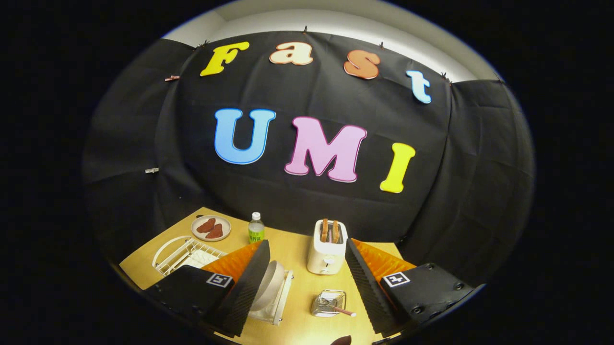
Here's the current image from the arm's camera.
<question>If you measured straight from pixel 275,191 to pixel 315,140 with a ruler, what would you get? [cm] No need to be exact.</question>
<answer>Just about 33 cm.</answer>
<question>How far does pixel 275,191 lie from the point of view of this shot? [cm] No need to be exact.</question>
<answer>I'd say 74 cm.</answer>
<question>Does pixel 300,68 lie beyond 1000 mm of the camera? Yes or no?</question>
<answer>no</answer>
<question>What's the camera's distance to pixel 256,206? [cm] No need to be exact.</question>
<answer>It's about 76 cm away.</answer>
